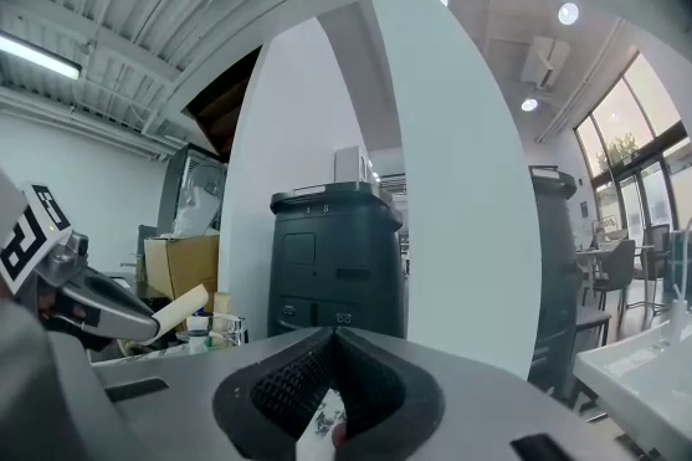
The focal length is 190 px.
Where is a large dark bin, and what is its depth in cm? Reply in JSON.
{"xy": [337, 272], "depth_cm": 67.2}
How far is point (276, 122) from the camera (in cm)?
110.7
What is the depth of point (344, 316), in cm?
64.1
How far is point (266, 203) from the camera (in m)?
1.04
